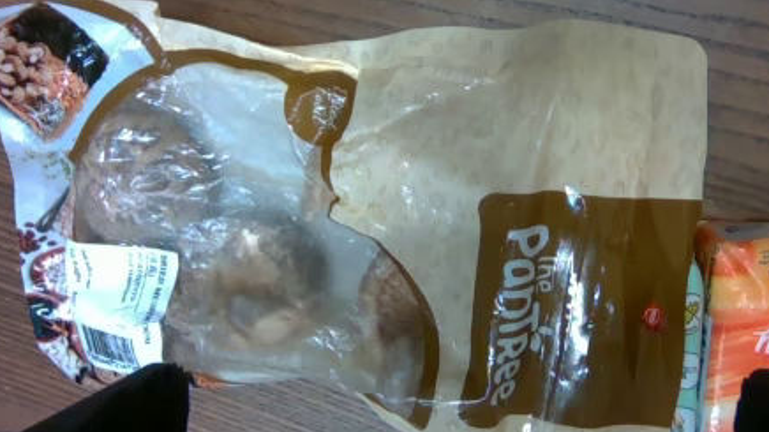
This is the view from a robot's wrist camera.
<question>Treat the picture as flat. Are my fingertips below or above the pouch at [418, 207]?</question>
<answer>below</answer>
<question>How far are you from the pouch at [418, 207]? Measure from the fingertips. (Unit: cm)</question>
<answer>approximately 7.1 centimeters</answer>
